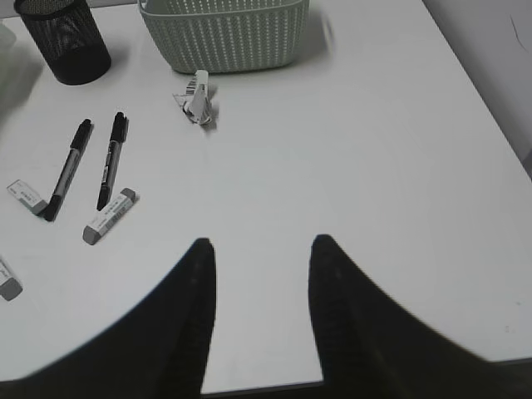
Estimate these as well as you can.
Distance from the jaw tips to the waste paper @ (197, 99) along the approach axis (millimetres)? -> 350
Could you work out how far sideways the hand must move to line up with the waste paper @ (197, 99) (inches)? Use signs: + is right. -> -2.6
